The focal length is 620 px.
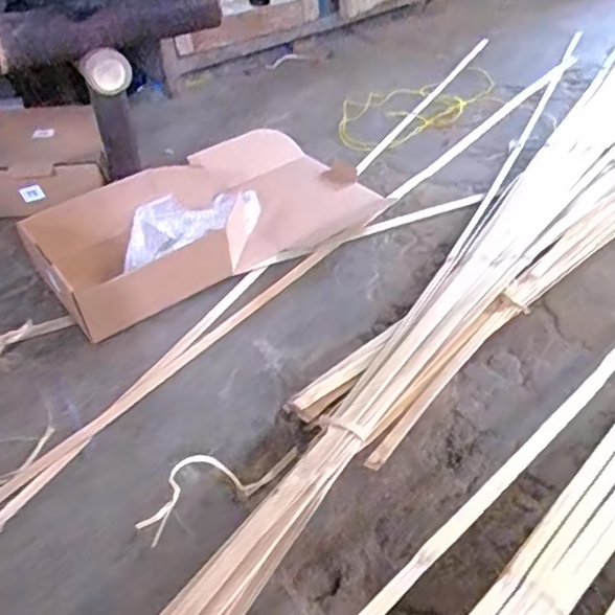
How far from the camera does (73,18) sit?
3.251 ft

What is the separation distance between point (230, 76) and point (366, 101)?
13.71 inches

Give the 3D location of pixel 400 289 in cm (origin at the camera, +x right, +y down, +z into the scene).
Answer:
(15.0, -3.0, 100.4)

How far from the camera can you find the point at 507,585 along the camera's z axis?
0.618 metres

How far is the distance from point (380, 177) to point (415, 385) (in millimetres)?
586

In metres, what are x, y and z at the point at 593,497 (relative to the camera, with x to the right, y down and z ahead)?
(0.324, 0.215, 0.702)

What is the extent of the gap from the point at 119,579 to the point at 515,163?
3.343ft

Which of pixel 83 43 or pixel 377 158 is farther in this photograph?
pixel 377 158

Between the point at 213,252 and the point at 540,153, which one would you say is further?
the point at 540,153

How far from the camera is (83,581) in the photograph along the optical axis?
2.262 feet

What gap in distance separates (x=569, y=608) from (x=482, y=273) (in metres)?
0.485

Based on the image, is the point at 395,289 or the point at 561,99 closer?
the point at 395,289

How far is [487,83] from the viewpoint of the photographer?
1507 mm

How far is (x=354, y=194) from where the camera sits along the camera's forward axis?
1.214 metres

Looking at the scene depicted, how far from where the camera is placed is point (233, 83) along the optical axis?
151.8 cm

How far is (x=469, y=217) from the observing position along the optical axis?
3.702 ft

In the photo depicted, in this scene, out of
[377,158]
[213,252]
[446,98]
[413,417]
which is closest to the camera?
[413,417]

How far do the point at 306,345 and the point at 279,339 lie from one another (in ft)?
0.146

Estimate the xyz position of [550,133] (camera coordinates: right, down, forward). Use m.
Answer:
(0.516, -0.369, 1.314)

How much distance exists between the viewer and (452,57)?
160.7 cm

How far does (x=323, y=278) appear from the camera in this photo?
3.369ft

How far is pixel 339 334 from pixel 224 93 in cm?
82.9

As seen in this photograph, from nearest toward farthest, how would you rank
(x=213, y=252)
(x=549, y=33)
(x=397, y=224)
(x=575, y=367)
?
1. (x=575, y=367)
2. (x=213, y=252)
3. (x=397, y=224)
4. (x=549, y=33)
